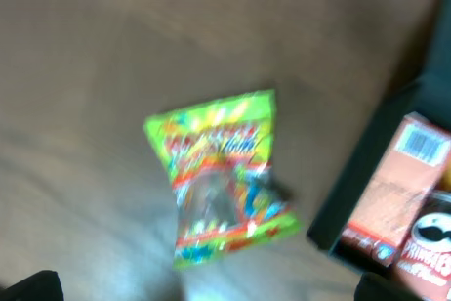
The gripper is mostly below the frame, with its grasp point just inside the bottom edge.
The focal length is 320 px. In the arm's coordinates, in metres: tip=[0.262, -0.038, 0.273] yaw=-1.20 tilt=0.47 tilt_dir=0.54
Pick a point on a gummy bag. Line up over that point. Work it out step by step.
Gummy bag: pixel (210, 137)
Spot straight below the gripper: (223, 209)
Gap right in the picture: about -0.016 m
Gap up in the picture: about 0.080 m
Picture right, in the arm's axes = (cos(yaw), sin(yaw)) = (cos(-1.20), sin(-1.20)) = (0.362, -0.932)
Picture up, in the arm's axes = (-sin(yaw), cos(yaw)) = (0.932, 0.362)
Move = gap right * picture right + gap up * picture up = -0.016 * (0.362, -0.932) + 0.080 * (0.932, 0.362) = (0.069, 0.044) m
New position = tip + move = (0.262, -0.038) + (0.069, 0.044) = (0.331, 0.006) m
Distance to move = sqrt(0.069^2 + 0.044^2) = 0.082 m
Lined up to begin with (within 0.02 m)? 0.082 >= 0.02, so no
